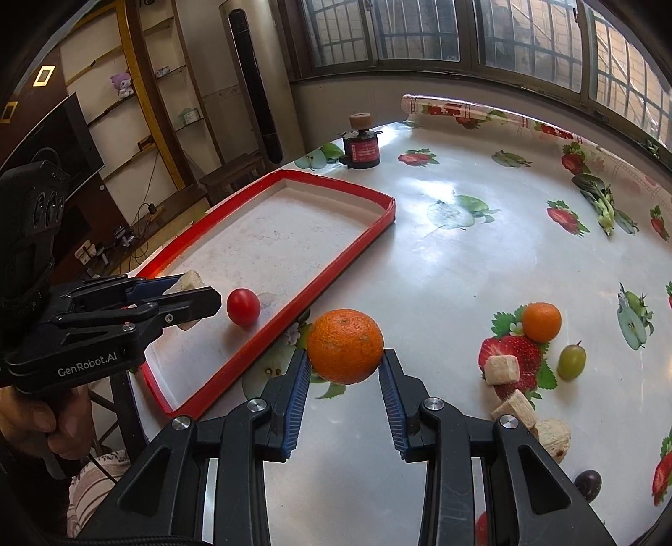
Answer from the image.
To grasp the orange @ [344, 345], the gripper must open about 34 mm.
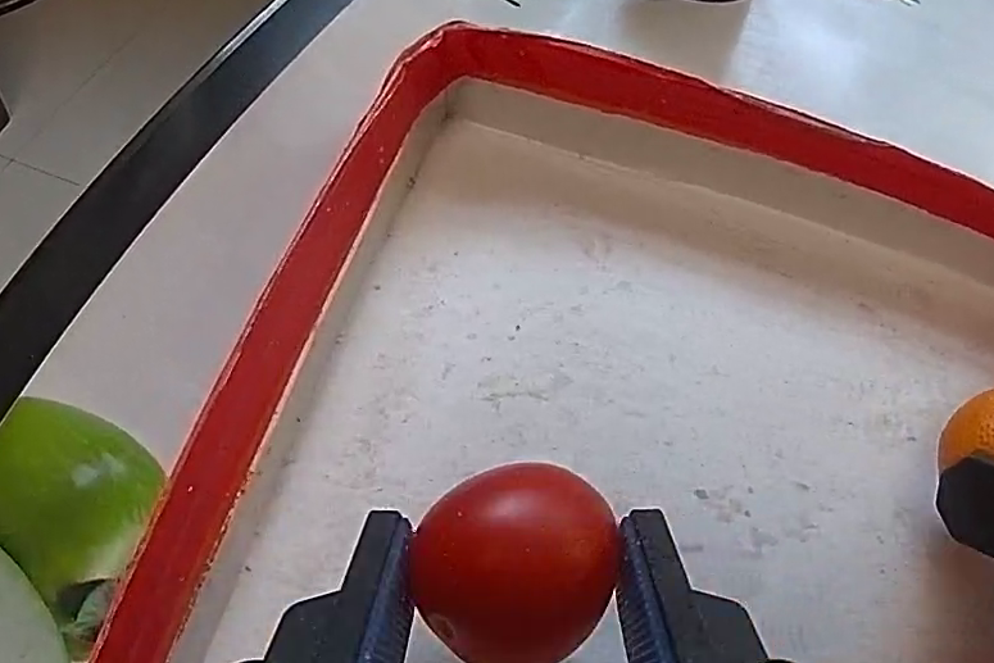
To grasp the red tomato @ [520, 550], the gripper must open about 31 mm.
